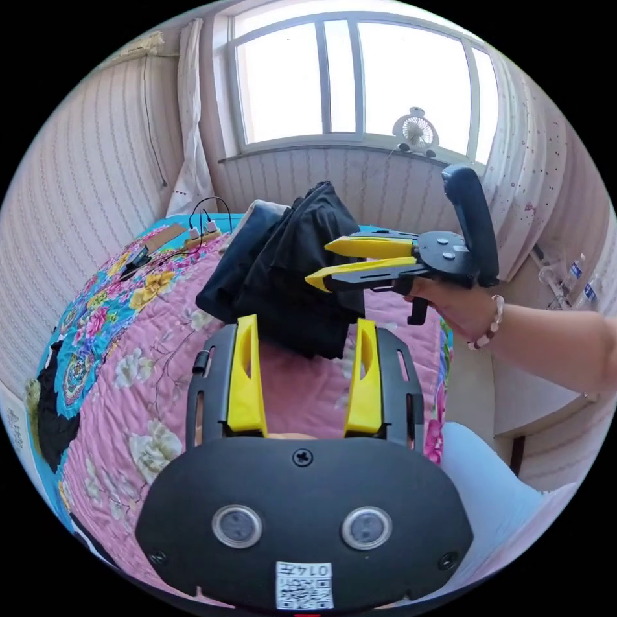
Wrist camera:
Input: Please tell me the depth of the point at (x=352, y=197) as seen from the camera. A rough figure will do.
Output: 158 centimetres
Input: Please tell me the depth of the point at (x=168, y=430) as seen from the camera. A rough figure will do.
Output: 35 centimetres
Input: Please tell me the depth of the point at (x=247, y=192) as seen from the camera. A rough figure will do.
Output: 196 centimetres
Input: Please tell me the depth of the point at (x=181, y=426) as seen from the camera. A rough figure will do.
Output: 36 centimetres
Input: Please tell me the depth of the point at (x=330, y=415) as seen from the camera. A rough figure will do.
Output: 38 centimetres
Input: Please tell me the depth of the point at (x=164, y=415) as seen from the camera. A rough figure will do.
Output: 37 centimetres
